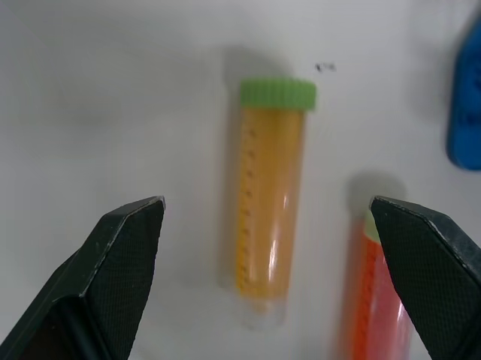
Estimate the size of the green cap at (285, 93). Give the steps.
Real span: about 3.3 cm
Endpoints: (240, 91), (315, 95)
Span in pixels = sqrt((315 - 240)^2 + (95 - 91)^2) = 75 px
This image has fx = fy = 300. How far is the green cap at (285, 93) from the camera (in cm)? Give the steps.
Distance from the camera = focal length * real span / span in pixels = 300 * 3.3 / 75 = 13.2 cm
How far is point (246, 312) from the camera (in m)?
0.16
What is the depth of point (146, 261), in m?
0.08
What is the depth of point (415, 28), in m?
0.14
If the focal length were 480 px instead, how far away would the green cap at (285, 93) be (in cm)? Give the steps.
Distance from the camera = focal length * real span / span in pixels = 480 * 3.3 / 75 = 21.1 cm
